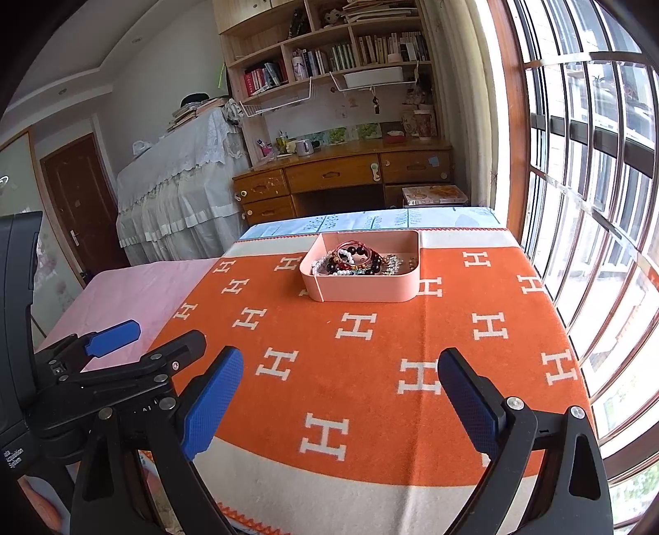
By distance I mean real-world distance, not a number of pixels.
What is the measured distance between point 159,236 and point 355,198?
143.3cm

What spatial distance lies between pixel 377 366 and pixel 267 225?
0.544m

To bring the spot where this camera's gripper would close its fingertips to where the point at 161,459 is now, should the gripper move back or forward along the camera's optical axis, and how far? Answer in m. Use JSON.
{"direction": "back", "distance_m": 0.087}

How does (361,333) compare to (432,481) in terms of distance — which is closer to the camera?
(432,481)

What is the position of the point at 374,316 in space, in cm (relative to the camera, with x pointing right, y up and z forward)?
(4.5, -4.4, 33.0)

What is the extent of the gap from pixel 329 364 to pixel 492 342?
0.196m

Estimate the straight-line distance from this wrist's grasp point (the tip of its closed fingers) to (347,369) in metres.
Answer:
0.156

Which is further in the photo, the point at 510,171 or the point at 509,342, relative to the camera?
the point at 510,171

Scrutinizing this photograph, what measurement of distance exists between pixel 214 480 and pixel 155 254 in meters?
2.028

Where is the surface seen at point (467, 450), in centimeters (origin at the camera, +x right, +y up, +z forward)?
(11.5, -15.1, 16.9)

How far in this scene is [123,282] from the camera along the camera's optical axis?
3.163 feet

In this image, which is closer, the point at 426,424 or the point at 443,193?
the point at 426,424

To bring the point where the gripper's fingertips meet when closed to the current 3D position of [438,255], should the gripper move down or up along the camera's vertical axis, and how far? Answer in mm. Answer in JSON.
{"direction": "up", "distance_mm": 84}

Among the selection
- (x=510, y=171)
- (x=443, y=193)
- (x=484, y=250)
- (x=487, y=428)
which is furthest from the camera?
(x=443, y=193)

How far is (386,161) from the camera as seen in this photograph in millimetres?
1060

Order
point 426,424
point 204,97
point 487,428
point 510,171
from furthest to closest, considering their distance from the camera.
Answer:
point 204,97
point 510,171
point 426,424
point 487,428

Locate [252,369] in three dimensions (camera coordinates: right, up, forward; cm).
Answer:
(-11.3, -11.1, 29.6)

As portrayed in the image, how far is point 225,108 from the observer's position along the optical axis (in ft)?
3.822

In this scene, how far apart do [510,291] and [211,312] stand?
48.9cm

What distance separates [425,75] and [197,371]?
1671 mm

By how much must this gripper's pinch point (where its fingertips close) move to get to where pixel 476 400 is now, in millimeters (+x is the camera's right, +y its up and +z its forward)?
(48, -6, -55)

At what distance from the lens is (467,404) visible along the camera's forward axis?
8.1 cm

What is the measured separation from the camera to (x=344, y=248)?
1.390 ft

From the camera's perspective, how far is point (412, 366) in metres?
0.258

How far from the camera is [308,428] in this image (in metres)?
0.223

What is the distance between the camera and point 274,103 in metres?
1.344

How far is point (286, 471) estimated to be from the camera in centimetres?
18.8
